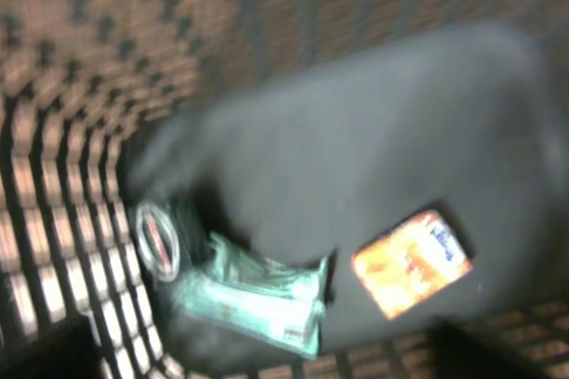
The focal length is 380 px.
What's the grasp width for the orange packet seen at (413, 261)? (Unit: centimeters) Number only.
5.6

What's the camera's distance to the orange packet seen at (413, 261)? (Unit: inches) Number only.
11.4

